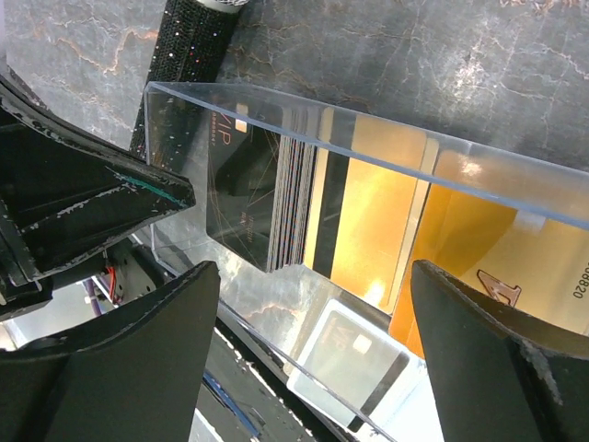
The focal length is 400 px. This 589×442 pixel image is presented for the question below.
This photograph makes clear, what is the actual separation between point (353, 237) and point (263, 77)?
0.125 m

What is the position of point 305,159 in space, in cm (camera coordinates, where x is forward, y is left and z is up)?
(18.2, -0.5, 2.8)

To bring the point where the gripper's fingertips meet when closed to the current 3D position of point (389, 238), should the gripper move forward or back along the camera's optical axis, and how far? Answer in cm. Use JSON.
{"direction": "forward", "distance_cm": 1.8}

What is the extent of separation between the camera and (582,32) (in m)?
0.144

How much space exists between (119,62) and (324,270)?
26.5 cm

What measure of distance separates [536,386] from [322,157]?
0.130 meters

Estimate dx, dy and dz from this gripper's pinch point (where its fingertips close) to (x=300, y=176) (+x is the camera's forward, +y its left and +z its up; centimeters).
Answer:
(3.8, 0.5, 3.9)

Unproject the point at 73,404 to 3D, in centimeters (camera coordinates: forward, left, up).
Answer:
(6.3, 3.4, -2.9)

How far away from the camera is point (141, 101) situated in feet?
1.094

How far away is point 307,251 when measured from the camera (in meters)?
0.201

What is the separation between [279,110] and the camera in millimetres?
194

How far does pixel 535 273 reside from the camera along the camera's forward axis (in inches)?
4.98

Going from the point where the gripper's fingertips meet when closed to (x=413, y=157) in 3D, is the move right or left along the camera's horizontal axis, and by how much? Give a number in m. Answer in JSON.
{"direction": "right", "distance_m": 0.037}

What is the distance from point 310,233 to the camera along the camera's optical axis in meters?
0.196

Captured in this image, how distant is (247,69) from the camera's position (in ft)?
0.833

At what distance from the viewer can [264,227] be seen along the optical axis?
0.209 m

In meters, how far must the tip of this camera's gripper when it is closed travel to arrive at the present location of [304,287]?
0.128

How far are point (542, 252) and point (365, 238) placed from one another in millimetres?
72

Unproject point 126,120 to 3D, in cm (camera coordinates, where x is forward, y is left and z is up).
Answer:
(35.5, 14.6, 8.8)

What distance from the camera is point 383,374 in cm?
23.9

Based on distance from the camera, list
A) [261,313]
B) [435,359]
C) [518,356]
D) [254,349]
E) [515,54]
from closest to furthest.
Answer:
[518,356]
[435,359]
[515,54]
[261,313]
[254,349]

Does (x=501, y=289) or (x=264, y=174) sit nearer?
(x=501, y=289)

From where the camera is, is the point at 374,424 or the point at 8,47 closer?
the point at 374,424

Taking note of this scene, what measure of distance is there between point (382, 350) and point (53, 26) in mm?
415

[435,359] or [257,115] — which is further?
[257,115]

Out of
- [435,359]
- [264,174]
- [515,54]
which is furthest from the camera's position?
[264,174]

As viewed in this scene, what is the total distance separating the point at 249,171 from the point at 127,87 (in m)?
0.202
